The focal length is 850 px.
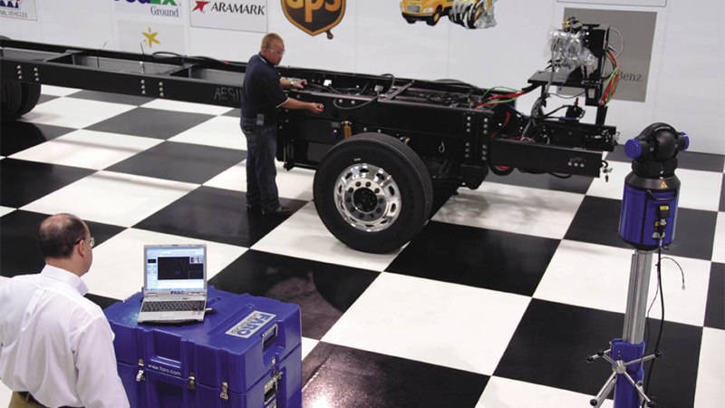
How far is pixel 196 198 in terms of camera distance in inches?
263

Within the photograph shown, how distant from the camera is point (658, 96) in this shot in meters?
8.05

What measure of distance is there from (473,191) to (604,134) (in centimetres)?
157

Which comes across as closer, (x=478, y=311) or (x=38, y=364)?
(x=38, y=364)

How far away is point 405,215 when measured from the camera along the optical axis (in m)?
5.46

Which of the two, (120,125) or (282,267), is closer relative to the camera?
(282,267)

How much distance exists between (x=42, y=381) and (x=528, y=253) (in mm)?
3708

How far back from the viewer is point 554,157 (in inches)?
214

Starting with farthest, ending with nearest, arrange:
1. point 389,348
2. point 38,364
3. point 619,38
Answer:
1. point 619,38
2. point 389,348
3. point 38,364

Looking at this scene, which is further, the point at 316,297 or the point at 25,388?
the point at 316,297

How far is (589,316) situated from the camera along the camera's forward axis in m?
4.92

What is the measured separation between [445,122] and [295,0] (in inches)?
160

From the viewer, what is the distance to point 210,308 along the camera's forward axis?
12.0 ft

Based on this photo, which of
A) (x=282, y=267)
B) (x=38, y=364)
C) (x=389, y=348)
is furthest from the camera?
(x=282, y=267)

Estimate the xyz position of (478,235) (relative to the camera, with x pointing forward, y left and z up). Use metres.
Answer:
(6.04, -0.82, -0.22)

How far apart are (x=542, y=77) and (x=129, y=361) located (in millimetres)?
3330

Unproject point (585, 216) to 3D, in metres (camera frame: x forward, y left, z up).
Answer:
(6.43, -1.70, -0.09)

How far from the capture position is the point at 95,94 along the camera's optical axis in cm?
964

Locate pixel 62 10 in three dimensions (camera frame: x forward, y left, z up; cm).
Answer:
(1052, 374, 241)

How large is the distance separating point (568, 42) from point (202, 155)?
11.8 feet

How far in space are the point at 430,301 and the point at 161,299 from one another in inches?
73.5

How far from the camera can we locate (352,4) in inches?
353

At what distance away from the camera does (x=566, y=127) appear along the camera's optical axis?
5699mm
